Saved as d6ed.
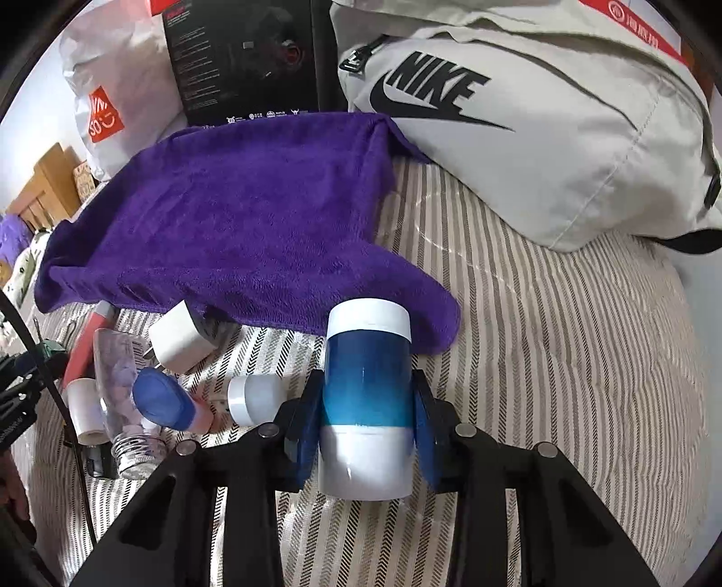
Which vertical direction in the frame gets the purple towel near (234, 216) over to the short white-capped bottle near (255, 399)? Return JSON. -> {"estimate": "down"}
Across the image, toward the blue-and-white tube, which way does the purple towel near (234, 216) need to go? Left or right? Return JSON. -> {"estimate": "right"}
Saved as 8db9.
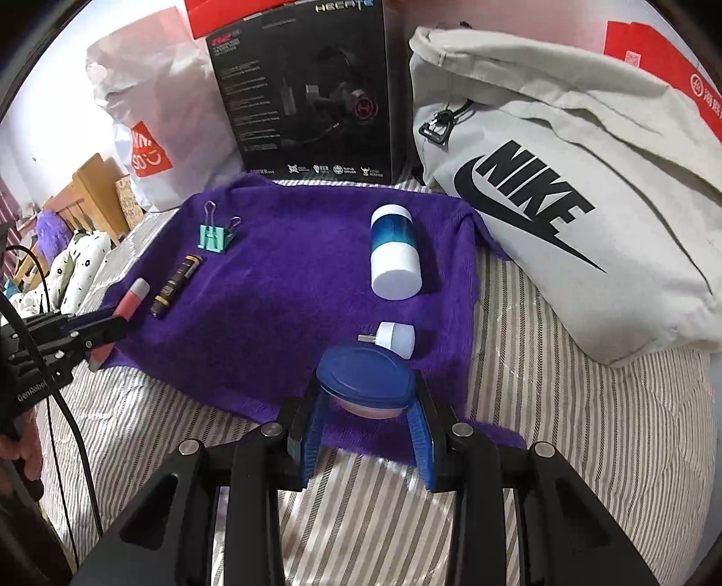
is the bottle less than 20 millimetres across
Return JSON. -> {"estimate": false}
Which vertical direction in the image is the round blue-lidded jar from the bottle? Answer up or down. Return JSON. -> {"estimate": "down"}
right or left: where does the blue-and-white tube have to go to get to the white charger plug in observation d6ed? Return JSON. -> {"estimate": "left"}
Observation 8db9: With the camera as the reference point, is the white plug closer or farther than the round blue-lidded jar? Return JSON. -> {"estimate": "farther"}
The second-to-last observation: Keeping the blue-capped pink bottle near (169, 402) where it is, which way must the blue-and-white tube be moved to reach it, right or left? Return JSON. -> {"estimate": "left"}
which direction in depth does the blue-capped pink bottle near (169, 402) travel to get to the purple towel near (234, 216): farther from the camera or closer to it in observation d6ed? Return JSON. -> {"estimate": "farther"}
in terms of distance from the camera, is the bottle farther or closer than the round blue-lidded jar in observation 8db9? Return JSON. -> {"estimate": "farther"}
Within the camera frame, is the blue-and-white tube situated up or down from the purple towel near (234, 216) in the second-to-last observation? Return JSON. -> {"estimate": "down"}
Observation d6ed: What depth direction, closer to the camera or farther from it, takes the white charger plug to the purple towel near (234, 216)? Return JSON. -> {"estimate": "farther"}
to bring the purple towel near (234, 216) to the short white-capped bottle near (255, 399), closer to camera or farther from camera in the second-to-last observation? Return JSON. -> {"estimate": "closer"}
